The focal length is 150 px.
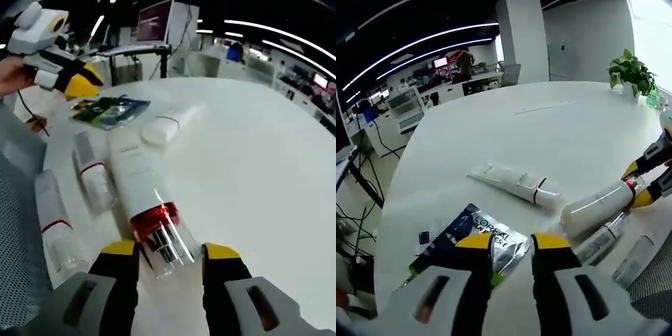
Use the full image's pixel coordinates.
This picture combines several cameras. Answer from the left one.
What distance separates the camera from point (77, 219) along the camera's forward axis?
0.418ft

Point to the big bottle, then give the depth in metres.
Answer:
(140, 182), 0.118 metres

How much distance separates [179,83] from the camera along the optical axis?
454mm

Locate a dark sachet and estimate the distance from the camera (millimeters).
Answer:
[108, 111], 279 millimeters

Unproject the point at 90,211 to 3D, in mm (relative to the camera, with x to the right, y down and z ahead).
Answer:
(-81, 44, 136)

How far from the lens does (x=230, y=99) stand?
382 mm

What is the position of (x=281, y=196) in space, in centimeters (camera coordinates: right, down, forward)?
(15.5, 3.7, 15.7)

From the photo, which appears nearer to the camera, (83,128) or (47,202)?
(47,202)

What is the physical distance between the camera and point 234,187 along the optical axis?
166mm

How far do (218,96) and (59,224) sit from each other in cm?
45.9

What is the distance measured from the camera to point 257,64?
4.171ft

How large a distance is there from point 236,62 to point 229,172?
9.794 feet

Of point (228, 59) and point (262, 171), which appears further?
point (228, 59)

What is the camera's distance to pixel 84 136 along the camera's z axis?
172mm

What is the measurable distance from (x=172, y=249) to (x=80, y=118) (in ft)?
1.008

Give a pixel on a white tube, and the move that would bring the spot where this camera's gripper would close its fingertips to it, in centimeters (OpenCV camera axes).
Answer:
[170,122], offset (-0.9, -12.4, 7.6)

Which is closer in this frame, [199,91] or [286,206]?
[286,206]

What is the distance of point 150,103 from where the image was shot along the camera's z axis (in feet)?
1.022

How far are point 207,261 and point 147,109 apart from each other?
28.8 centimetres

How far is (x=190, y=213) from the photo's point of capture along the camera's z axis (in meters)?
0.142
